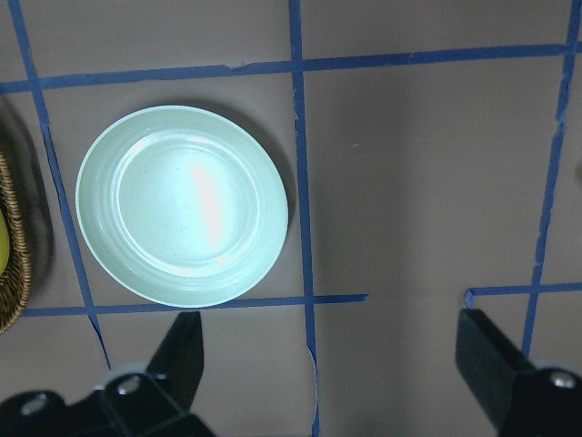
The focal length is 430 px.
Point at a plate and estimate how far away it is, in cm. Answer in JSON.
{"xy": [180, 200], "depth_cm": 41.1}
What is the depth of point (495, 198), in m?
0.41
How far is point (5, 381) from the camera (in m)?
0.49
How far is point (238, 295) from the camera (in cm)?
42.2
